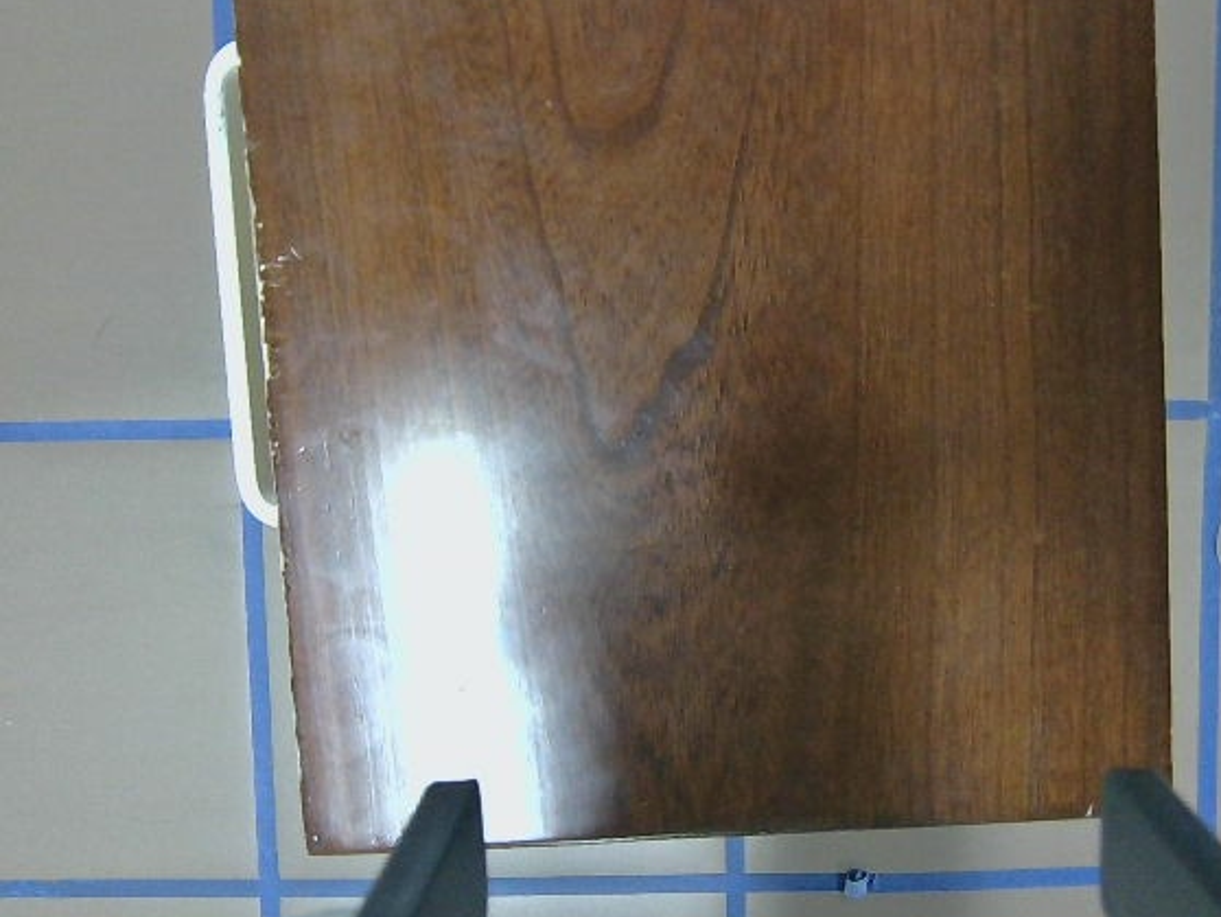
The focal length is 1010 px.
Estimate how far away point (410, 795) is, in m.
0.302
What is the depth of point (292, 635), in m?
0.299
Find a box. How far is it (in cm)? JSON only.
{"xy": [856, 883], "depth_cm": 52.1}
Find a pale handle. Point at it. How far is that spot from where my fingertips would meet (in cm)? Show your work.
Where the fingertips would meet: pixel (784, 797), depth ≈ 16.0 cm
Pale handle: pixel (230, 274), depth ≈ 38.0 cm
Forward = object depth - fingertip depth = 38.0 - 16.0 = 22.0 cm
Right of the fingertips ≈ -19.0 cm
Down from the fingertips ≈ -11.7 cm
Straight-line distance = √(forward² + right² + down²) = √(22.0² + (-19.0)² + (-11.7)²) = 31.3 cm
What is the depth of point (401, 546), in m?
0.297
